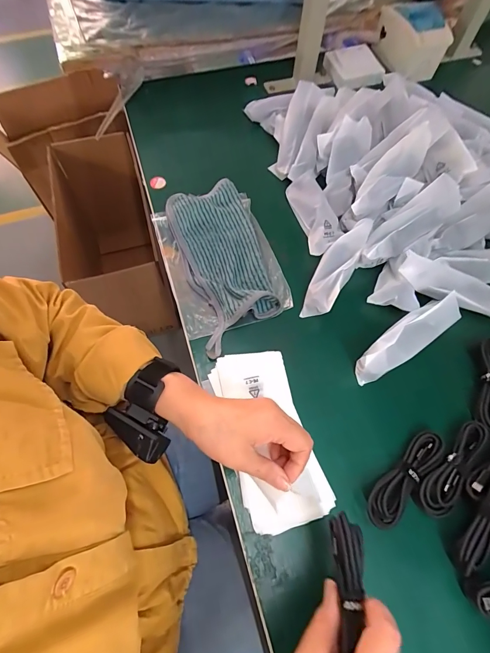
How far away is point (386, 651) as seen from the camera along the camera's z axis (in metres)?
0.217

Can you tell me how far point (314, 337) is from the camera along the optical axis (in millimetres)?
434

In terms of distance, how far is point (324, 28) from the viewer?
577 mm

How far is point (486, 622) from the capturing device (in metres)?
0.307

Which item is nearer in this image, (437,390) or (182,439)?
(437,390)

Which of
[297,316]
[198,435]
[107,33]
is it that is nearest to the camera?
[198,435]

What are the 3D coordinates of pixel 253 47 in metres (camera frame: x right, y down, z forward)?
(0.015, -0.503, 0.610)

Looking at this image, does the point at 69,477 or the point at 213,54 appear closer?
the point at 69,477

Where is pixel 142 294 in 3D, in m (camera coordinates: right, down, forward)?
(-0.301, -0.094, 0.976)

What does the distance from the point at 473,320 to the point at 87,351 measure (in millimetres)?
465

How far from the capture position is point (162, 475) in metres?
0.390

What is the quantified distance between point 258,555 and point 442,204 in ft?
1.540

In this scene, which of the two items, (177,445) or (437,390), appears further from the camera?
(177,445)

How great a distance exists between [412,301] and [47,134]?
4.059 feet

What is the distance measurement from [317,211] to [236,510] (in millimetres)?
387

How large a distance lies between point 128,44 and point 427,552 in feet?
2.704

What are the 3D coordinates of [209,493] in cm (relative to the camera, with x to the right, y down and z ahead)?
(-5.3, 24.7, 49.0)

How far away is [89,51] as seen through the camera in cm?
54.7

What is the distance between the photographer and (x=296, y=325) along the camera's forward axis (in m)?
0.434

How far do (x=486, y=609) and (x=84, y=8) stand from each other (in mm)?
1037

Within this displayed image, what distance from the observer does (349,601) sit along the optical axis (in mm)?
248

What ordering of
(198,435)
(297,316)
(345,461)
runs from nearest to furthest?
(198,435) → (345,461) → (297,316)

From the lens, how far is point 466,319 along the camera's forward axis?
442 mm
